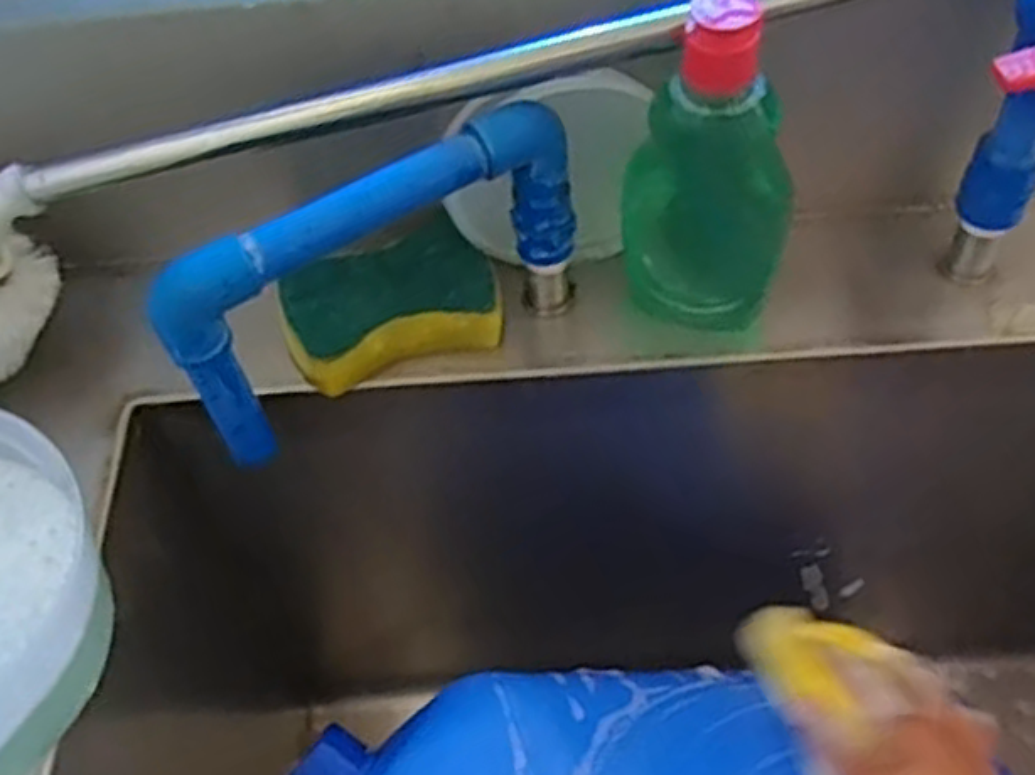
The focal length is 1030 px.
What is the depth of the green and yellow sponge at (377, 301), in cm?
49.8
